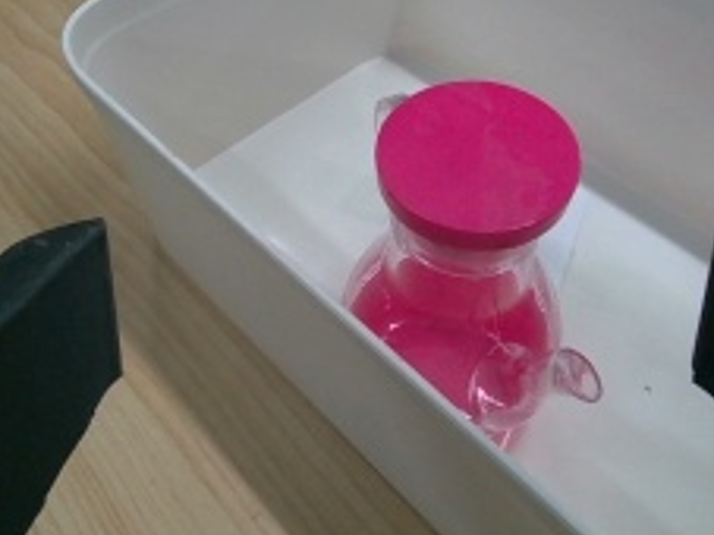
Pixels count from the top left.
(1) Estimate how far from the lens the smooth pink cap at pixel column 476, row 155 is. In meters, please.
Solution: 0.144 m
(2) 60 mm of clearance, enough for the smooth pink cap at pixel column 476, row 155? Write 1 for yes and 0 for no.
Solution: 1
